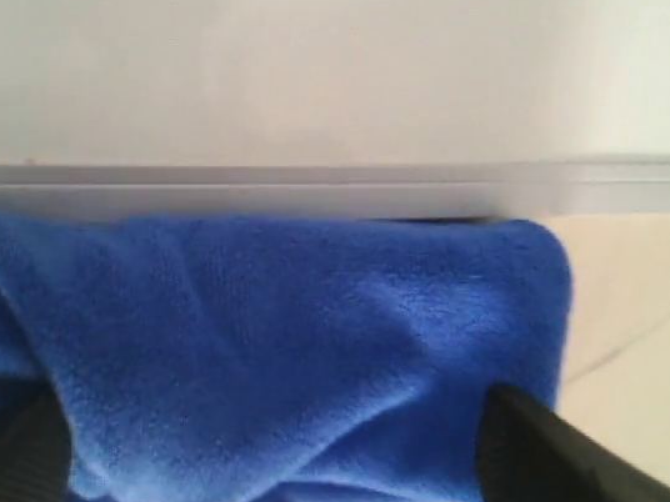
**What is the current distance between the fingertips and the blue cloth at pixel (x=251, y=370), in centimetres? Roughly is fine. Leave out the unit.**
2

